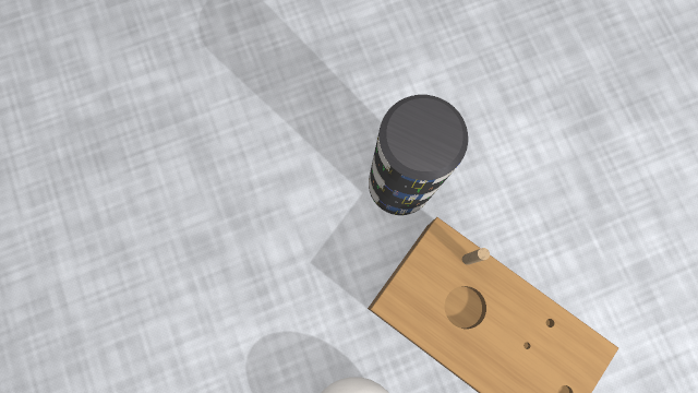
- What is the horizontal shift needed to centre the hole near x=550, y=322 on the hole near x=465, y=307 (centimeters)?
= 6.1
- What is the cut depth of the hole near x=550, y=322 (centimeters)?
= 0.9
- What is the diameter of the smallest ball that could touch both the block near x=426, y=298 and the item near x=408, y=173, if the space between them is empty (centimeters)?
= 1.4
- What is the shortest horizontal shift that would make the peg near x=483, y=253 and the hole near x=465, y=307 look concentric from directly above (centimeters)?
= 3.4
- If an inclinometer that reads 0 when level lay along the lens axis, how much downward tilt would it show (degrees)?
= 78
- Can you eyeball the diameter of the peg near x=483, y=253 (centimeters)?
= 0.8
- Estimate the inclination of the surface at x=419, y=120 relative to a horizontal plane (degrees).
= 0
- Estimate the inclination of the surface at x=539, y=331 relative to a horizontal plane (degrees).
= 0
